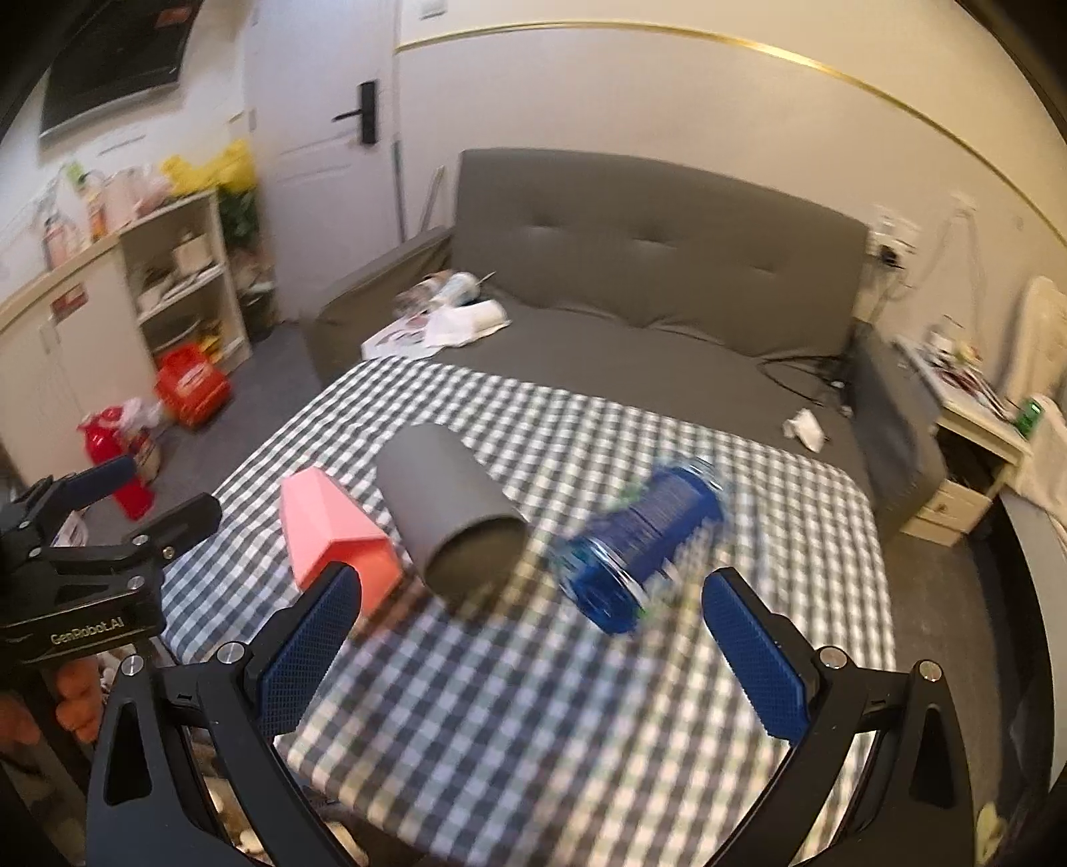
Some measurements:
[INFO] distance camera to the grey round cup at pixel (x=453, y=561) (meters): 0.23
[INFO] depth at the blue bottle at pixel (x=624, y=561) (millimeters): 194
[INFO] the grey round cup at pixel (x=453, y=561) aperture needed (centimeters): 6
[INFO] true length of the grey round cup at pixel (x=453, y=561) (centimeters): 12
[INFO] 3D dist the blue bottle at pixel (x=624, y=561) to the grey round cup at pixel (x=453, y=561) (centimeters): 10
